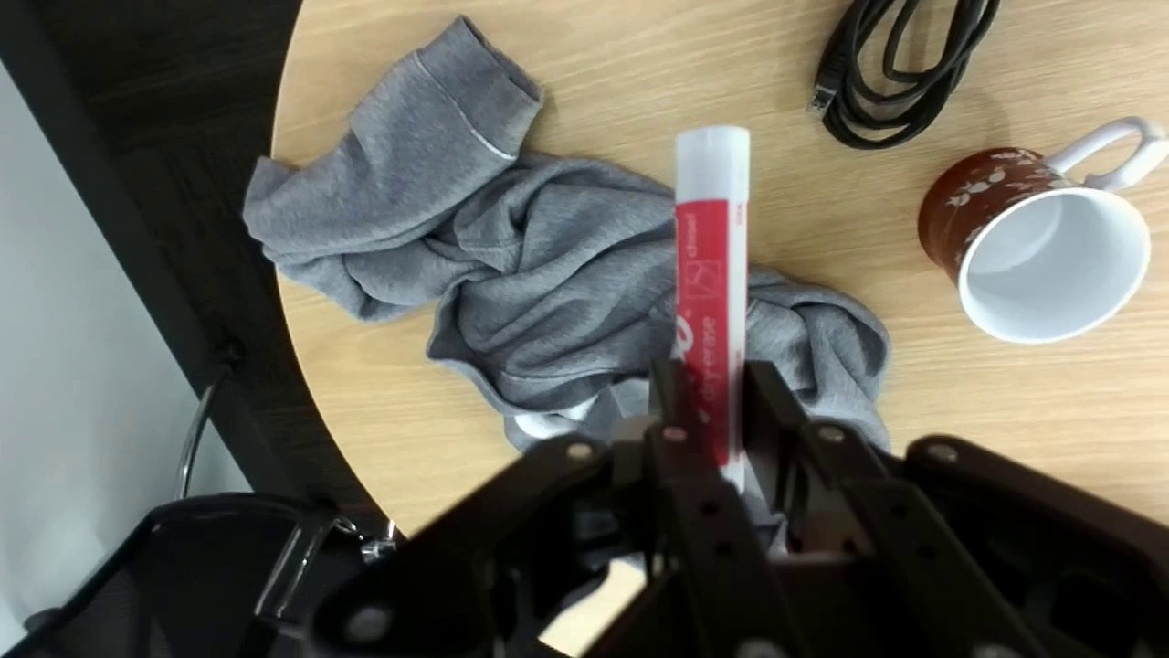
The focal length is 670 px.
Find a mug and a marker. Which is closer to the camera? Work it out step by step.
Mug: pixel (986, 196), depth ≈ 38.4 cm
Marker: pixel (711, 256), depth ≈ 15.7 cm
Depths: 15.7 < 38.4
Closer: marker
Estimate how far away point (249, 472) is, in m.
1.60
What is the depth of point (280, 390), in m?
1.54
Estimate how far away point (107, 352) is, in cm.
125.2
